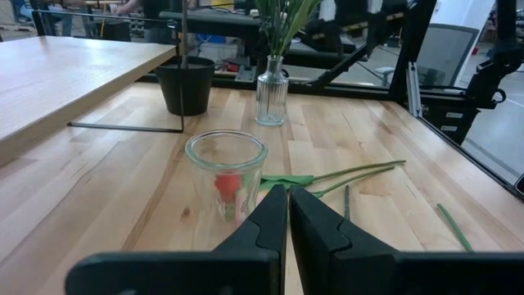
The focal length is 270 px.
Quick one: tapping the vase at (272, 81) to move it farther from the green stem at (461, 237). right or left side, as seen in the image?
right

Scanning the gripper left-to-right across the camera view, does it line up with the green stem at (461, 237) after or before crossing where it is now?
after

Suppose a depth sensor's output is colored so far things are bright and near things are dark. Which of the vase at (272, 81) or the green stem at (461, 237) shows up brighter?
the vase

